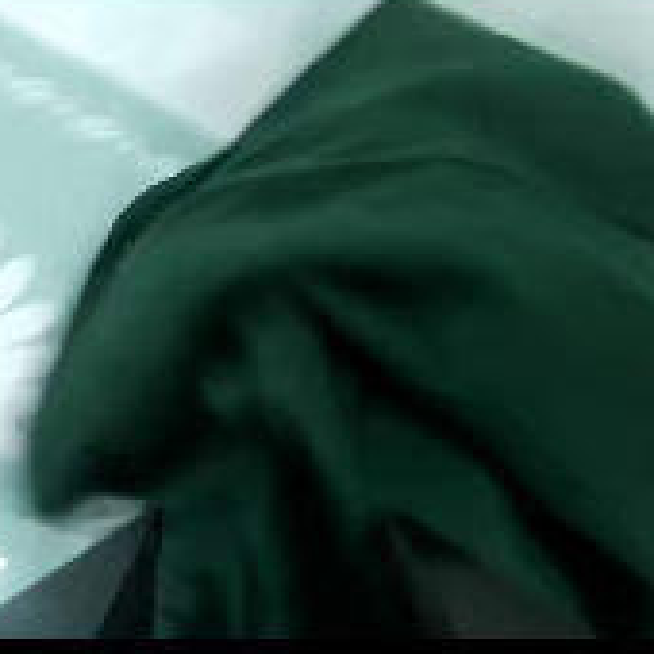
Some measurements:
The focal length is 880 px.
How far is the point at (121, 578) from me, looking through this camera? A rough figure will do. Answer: 15cm.
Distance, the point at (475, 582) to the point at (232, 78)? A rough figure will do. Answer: 23cm.
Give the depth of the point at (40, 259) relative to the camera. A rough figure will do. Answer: 35cm.
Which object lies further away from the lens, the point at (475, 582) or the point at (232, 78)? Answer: The point at (232, 78).
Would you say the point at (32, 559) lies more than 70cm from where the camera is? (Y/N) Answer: N.
